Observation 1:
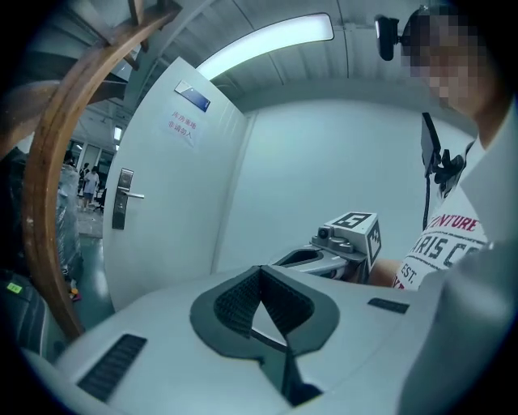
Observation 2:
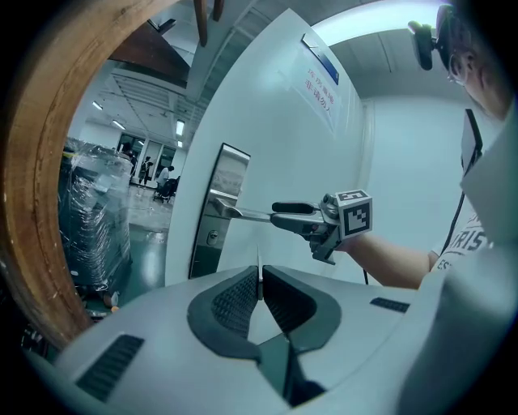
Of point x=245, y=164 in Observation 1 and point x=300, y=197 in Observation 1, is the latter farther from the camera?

Nope.

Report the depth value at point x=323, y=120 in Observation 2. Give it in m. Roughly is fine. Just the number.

0.38

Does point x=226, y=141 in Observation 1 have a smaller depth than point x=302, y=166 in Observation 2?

Nope.

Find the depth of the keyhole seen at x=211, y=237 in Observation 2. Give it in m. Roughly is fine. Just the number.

0.26

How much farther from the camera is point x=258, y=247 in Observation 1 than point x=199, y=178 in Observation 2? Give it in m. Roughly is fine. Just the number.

0.71

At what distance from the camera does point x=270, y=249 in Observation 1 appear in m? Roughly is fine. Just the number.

0.89

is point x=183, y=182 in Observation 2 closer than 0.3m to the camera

Yep.

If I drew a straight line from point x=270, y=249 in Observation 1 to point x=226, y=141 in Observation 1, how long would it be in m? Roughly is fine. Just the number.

0.99

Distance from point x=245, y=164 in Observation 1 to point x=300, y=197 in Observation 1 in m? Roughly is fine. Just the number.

0.59

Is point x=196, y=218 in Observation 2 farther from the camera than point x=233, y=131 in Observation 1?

Nope.

